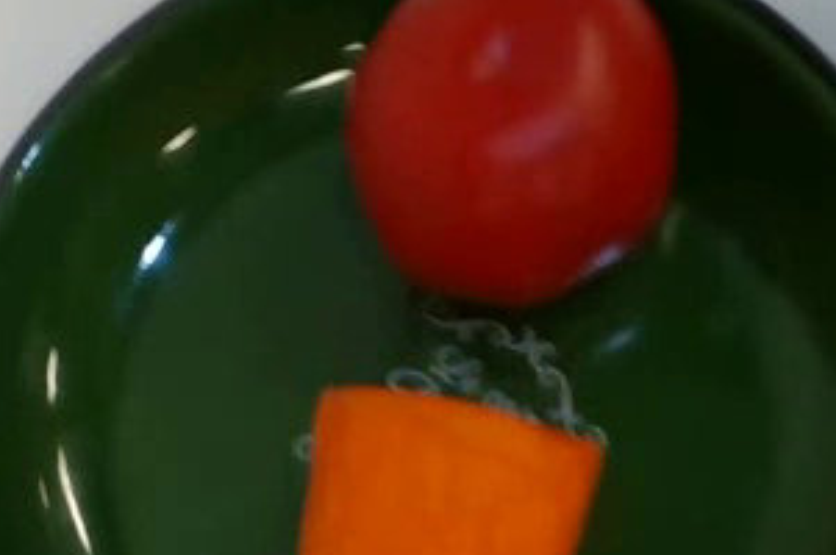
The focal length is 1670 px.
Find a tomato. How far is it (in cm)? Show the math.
Pixel: (509, 120)
Endpoints: (351, 115), (673, 138)
Span in the image = sqrt((673 - 351)**2 + (138 - 115)**2) = 323 px
True span ~ 6.7 cm
Depth = focal length * true span / span in the image = 1670 * 6.7 / 323 = 34.6 cm
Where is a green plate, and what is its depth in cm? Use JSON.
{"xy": [170, 273], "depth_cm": 40.6}
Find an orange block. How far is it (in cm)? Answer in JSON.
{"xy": [448, 503], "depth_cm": 32.1}
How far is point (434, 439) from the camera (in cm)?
32.1
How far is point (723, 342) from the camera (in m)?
0.376
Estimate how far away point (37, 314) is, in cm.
40.0
